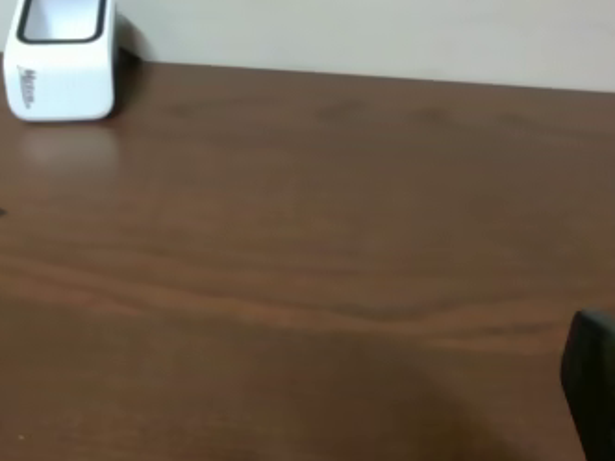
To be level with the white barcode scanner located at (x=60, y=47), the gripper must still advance 0.40 m.
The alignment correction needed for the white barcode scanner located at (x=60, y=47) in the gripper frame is 0.16 m left and 0.05 m down.
